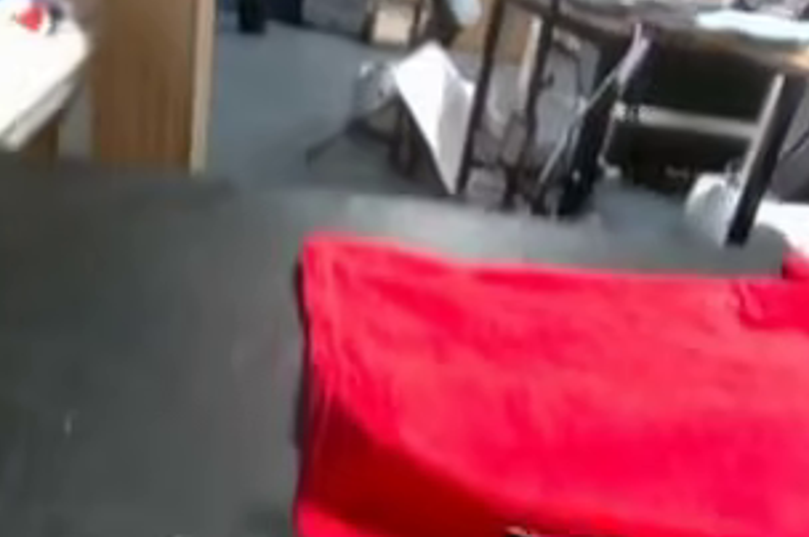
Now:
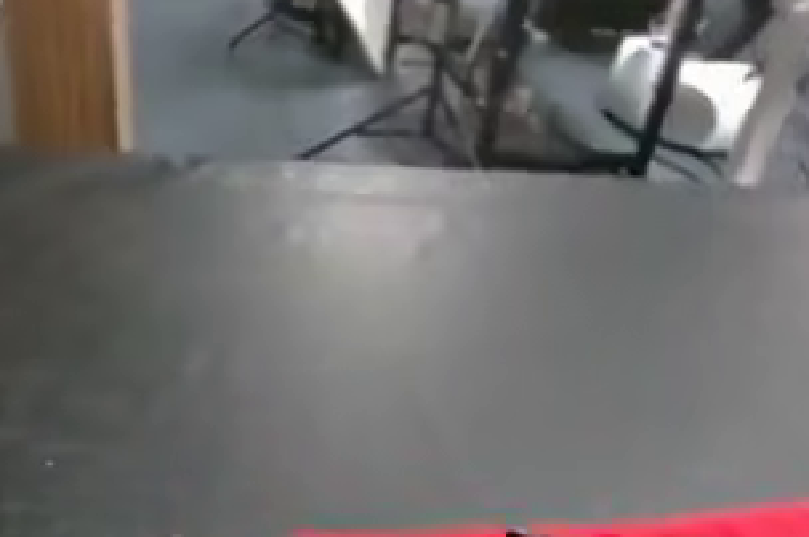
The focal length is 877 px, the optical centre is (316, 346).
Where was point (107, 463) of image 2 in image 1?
[125, 442]
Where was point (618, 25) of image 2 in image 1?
[693, 165]
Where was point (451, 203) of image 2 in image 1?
[526, 250]
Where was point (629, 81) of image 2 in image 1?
[703, 216]
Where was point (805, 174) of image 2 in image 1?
out of view
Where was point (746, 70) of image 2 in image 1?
out of view
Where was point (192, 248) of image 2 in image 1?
[248, 260]
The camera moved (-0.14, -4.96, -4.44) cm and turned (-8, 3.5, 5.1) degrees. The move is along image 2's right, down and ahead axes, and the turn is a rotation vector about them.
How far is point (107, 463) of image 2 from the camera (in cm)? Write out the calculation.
In image 1: (125, 442)
Lens distortion: small
Without the rotation = (125, 442) rotated by (8, -3.5, -5.1) degrees = (74, 339)
Disparity in y = 339 - 463 = -124 px
Pixels from centre = 339 - 346 = -7 px
Depth = (focal length * move down - pixels from centre * move ahead) / disparity = (877 * (-4.96) - (-7) * (-4.44)) / (-124) = (-4349.92 - 31.08) / (-124) = -4381 / (-124) = 35.3 cm
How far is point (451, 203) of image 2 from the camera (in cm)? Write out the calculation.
In image 1: (526, 250)
Lens distortion: small
Without the rotation = (526, 250) rotated by (8, -3.5, -5.1) degrees = (460, 109)
Disparity in y = 109 - 203 = -94 px
Pixels from centre = 109 - 346 = -237 px
Depth = (focal length * move down - pixels from centre * move ahead) / disparity = (877 * (-4.96) - (-237) * (-4.44)) / (-94) = (-4349.92 - 1052.28) / (-94) = -5402.2 / (-94) = 57.5 cm
